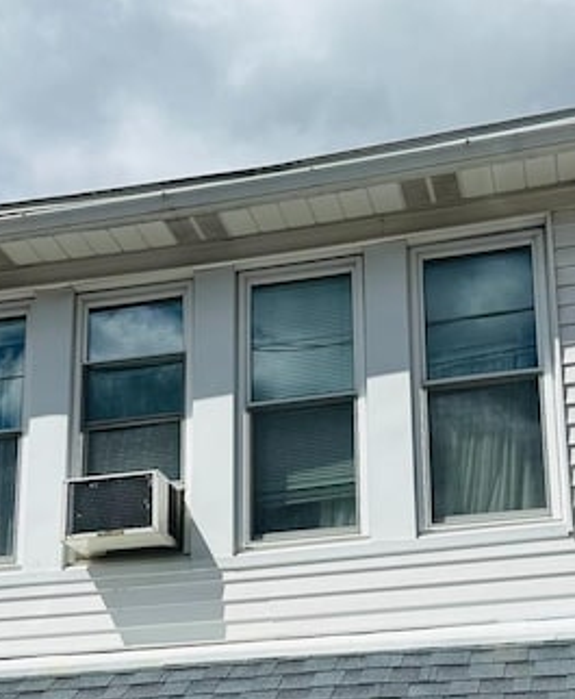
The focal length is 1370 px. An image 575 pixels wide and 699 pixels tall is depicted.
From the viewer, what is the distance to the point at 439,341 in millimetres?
7307

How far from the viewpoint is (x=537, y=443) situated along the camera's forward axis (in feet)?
22.8

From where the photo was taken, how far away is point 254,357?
7.57 meters

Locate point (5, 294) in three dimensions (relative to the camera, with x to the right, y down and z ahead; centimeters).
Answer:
(-164, -31, 801)

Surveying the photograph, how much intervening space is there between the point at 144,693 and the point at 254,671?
0.55 meters

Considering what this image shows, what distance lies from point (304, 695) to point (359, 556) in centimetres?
90

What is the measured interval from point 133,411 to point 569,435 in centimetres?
243

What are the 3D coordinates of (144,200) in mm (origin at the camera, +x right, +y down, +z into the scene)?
(-778, -799, 7532)

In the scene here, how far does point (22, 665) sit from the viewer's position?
23.2ft

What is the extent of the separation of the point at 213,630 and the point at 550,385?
7.01ft

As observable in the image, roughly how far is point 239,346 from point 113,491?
3.53 feet

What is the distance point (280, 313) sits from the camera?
7.62m

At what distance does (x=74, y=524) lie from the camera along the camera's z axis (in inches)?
285

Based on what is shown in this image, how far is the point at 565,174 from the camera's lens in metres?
7.17

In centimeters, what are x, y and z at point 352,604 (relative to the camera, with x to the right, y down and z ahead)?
(33, 129, 682)

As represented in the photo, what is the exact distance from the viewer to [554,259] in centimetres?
719

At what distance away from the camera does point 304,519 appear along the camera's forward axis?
7169 millimetres

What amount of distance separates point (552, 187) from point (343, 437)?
1.70 metres
